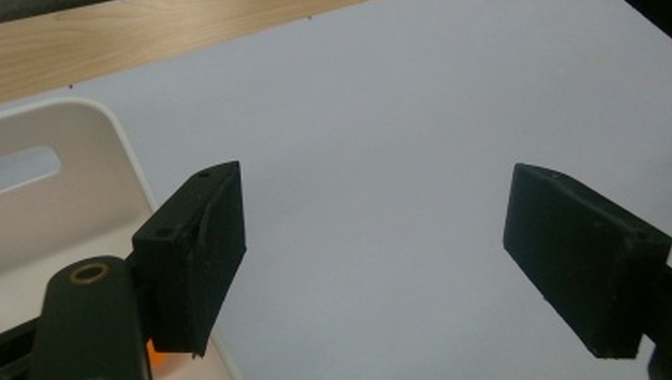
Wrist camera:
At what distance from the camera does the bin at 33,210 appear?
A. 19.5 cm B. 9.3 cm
A
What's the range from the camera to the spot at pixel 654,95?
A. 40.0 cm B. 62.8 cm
A
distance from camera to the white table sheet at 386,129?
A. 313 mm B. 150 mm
A
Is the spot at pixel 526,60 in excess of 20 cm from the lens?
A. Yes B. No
A
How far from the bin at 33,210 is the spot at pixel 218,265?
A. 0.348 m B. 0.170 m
B
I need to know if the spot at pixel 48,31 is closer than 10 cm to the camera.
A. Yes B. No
B
